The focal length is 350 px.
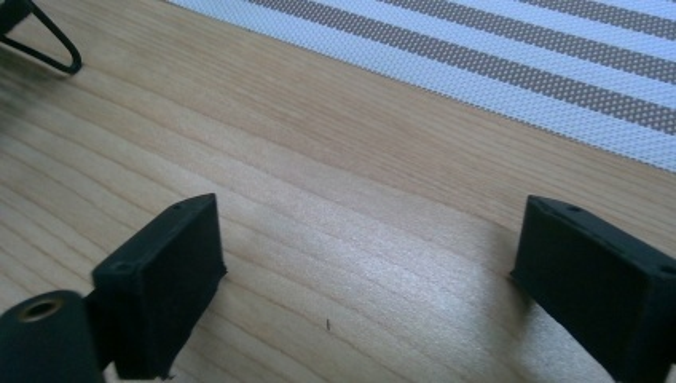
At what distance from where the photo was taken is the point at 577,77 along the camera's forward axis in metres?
0.12

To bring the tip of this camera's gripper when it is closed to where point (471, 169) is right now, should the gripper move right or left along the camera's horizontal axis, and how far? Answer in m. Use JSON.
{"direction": "right", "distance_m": 0.033}

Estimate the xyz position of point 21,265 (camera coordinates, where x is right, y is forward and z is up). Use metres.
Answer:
(-0.096, 0.105, -0.023)

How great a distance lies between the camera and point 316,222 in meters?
0.10

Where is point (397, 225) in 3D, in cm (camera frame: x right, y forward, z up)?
(1.8, 10.4, -1.0)

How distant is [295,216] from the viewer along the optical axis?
0.11 meters

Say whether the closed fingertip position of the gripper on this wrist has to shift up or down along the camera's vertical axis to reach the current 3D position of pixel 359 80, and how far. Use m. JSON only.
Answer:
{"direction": "up", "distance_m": 0.047}

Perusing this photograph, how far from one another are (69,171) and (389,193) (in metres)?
0.11

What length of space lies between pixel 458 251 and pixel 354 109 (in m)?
0.06

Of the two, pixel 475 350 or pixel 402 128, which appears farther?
pixel 402 128

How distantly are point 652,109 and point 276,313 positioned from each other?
138mm

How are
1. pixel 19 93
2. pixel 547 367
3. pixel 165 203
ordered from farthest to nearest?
pixel 19 93, pixel 165 203, pixel 547 367

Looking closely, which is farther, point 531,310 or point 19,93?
point 19,93

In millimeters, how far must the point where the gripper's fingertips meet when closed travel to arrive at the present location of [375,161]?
16

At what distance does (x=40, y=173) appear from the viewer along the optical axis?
4.64 inches

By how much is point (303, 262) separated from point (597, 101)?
0.368ft

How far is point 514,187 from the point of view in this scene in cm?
10.6

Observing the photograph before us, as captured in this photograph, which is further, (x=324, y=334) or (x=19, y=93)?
(x=19, y=93)

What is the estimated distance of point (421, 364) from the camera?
0.291ft

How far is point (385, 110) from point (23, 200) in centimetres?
12.5

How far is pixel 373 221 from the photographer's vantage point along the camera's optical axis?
10.5 centimetres

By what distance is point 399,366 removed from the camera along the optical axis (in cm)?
8.9

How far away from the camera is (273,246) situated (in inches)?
4.06

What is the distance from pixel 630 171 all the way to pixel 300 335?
11.1cm

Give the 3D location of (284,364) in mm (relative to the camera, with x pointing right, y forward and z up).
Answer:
(-14, 90, -45)

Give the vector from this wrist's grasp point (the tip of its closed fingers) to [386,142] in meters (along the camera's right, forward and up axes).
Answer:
(0.007, 0.003, 0.023)

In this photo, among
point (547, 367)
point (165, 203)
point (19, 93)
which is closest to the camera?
point (547, 367)
